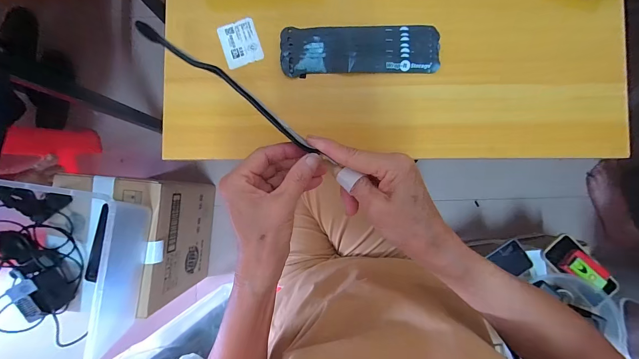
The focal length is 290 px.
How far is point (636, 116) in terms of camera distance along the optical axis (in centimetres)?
86.5

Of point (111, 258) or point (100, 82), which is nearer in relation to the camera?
point (111, 258)

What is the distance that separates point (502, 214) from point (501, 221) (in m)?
0.023

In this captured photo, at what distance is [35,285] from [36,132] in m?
0.469

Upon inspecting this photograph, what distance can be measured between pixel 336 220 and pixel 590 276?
609mm

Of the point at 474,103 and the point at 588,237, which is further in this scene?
the point at 588,237

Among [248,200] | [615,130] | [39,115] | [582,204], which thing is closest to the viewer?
[248,200]

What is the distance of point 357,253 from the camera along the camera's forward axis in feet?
1.437

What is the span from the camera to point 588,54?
37.7cm

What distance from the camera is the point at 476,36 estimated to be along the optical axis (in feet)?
1.233

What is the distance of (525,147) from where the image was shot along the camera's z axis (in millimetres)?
378

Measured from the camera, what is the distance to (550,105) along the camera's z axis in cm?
37.8

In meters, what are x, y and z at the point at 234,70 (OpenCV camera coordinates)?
(-0.112, -0.142, 0.380)

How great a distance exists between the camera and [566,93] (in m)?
0.376

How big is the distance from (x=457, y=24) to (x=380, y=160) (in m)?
0.267

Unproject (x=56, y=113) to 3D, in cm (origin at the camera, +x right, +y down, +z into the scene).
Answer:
(-85.9, -21.5, 94.6)

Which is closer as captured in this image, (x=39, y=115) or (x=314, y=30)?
(x=314, y=30)

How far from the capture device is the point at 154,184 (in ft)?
1.962

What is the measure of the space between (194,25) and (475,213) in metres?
0.835

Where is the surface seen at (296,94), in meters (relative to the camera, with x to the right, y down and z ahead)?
(-0.029, -0.109, 0.373)

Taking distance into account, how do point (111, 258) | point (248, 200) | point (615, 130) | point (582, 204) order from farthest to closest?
point (582, 204) > point (111, 258) > point (615, 130) > point (248, 200)

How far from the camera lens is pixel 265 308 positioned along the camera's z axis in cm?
26.3

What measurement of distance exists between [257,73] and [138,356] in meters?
0.805
